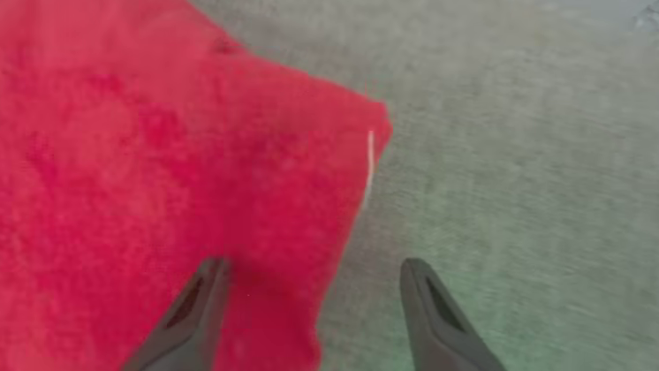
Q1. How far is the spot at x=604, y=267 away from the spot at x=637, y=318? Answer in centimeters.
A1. About 1.6 centimeters

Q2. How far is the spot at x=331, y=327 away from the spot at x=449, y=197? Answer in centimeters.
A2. About 4.8 centimeters

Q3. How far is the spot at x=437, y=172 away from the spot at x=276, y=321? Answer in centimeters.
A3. About 6.0 centimeters

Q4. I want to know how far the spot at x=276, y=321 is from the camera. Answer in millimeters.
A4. About 109 millimeters

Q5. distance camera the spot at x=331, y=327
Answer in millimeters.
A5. About 114 millimeters

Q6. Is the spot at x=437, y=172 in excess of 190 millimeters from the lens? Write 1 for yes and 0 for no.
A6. 0

